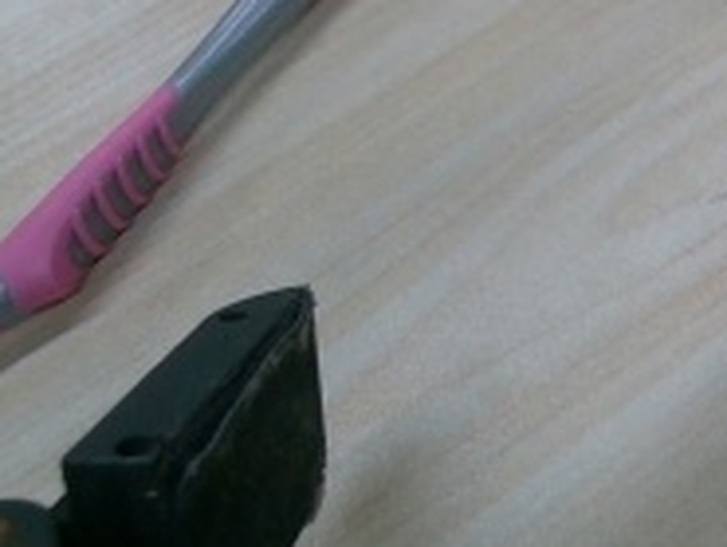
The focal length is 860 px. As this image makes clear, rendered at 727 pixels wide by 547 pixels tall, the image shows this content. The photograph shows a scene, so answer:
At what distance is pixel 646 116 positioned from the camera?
0.14 meters

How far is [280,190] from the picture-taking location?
0.14 m

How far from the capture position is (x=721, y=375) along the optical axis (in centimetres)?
11.5

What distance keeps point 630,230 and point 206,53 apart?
0.248 feet

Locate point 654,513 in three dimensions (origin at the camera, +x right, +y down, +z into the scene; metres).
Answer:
(0.039, 0.032, 0.109)

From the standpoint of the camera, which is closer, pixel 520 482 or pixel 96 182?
pixel 520 482

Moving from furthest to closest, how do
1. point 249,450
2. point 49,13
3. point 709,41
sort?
point 49,13 → point 709,41 → point 249,450

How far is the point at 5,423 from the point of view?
13.4 cm

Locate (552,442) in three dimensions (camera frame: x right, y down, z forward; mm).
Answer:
(26, 24, 116)

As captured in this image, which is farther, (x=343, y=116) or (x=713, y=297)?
(x=343, y=116)

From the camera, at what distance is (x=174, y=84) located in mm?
148

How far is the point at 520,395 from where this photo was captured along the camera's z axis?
0.393 ft

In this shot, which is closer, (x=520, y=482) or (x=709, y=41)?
(x=520, y=482)

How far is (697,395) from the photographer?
0.375 ft

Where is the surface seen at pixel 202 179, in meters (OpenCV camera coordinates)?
(-0.025, -0.015, 0.145)

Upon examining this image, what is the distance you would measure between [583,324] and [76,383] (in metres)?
0.07

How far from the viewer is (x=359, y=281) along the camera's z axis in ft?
0.43

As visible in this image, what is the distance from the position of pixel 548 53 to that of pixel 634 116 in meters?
0.02

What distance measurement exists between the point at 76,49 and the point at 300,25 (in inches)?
1.52

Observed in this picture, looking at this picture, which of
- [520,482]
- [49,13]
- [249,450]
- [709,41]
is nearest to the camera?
[249,450]

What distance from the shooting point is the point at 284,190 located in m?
0.14

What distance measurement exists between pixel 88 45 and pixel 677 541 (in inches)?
5.01

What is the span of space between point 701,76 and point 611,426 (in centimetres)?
6.3
